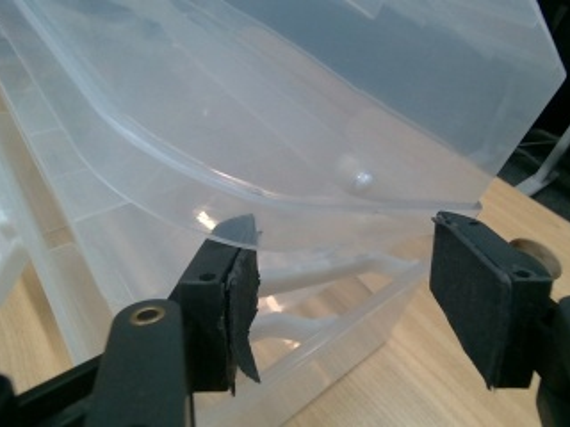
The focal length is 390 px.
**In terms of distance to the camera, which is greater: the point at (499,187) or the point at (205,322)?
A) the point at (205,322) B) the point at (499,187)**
B)

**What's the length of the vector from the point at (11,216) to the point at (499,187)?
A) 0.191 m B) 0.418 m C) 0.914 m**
B)

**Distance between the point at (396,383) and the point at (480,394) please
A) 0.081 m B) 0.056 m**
B)

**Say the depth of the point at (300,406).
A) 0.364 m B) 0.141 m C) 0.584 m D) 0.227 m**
D)

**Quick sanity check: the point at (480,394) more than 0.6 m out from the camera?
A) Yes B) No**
B)

